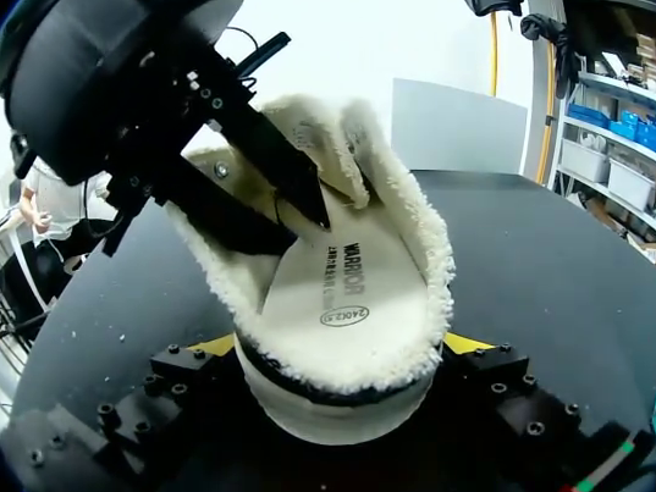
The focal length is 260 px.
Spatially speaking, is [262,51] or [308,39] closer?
[262,51]

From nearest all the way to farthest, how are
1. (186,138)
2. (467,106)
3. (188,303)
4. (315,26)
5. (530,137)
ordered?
(186,138)
(188,303)
(467,106)
(315,26)
(530,137)

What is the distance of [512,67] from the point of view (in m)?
1.262

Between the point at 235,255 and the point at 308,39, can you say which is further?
the point at 308,39

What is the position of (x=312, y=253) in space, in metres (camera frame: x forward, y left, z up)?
(0.131, 0.008, -0.004)

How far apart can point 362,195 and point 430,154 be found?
0.918 ft

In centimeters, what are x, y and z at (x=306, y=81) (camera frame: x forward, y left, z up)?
(123.0, 13.8, 93.0)

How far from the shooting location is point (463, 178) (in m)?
0.341

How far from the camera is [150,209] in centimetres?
28.5

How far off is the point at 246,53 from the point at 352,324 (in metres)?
1.535

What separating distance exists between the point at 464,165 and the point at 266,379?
0.431m

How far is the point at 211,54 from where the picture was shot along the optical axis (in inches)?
2.86

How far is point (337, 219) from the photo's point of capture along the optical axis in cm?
14.5

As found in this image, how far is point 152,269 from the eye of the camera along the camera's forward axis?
0.167m

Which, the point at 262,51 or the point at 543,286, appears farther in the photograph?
the point at 543,286

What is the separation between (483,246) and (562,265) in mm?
81

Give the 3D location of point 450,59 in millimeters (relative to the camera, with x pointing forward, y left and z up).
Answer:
(1162, -750, 1190)

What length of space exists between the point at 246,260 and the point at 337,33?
5.098 ft

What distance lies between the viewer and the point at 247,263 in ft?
0.394

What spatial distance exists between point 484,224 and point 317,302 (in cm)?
19.7

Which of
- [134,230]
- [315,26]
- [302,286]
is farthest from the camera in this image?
[315,26]

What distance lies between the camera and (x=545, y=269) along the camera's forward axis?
0.486ft

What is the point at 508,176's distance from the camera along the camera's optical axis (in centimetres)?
37.1
